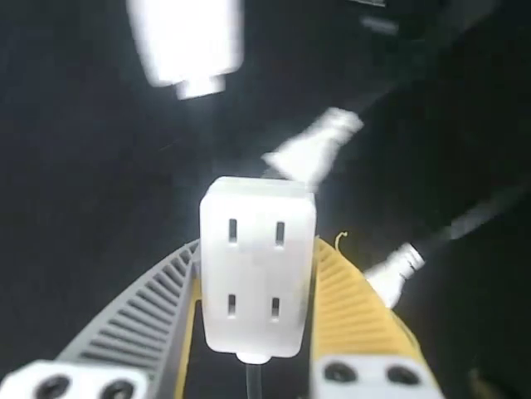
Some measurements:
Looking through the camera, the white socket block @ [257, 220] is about 107 millimeters away.
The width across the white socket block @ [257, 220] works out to 33 millimeters.
